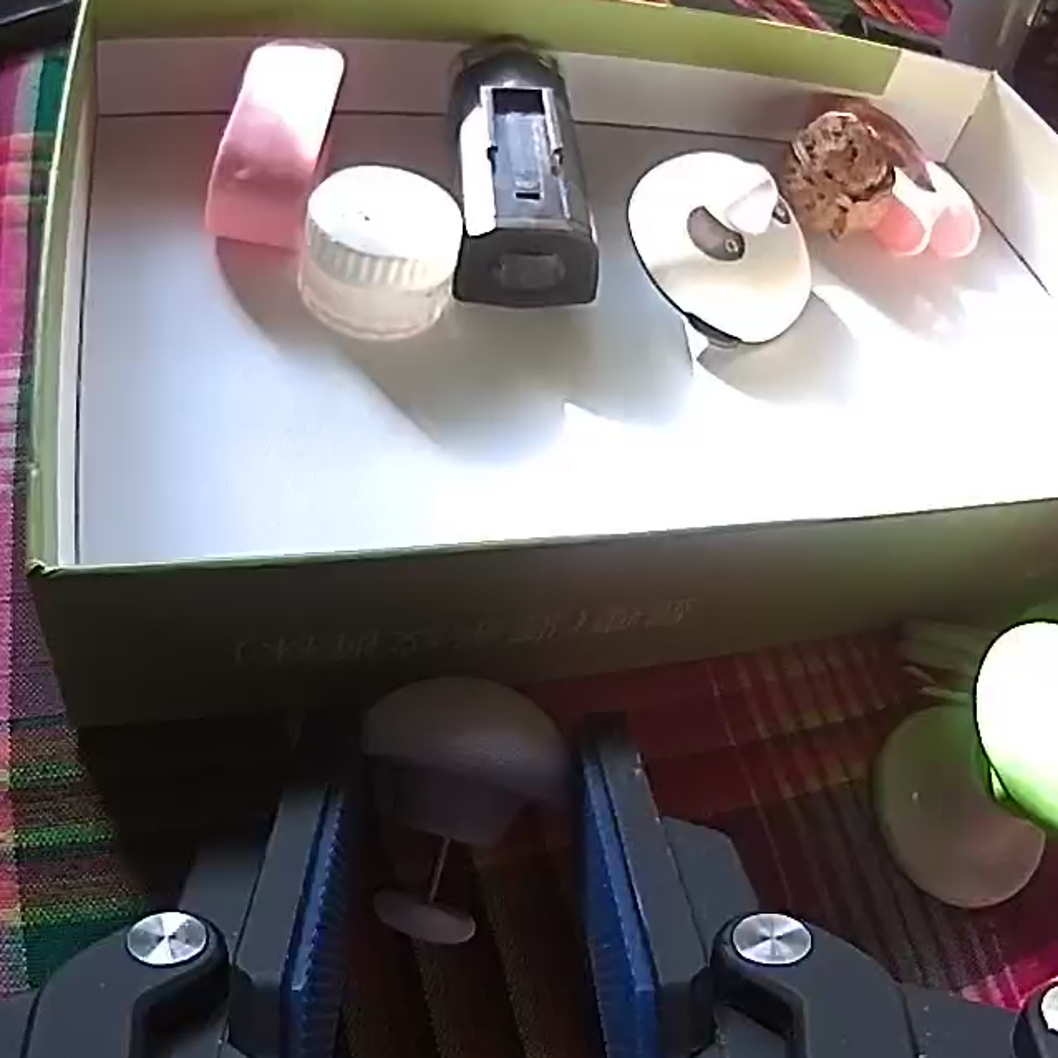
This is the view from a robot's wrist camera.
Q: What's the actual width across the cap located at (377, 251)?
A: For the cap located at (377, 251), the width is 2.6cm.
